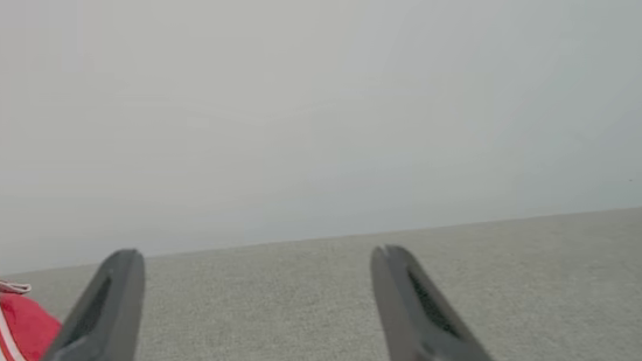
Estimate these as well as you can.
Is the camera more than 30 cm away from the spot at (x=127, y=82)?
Yes
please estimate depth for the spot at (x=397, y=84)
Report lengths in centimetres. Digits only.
61.3
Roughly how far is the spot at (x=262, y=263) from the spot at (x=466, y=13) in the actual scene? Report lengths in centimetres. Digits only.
34.2
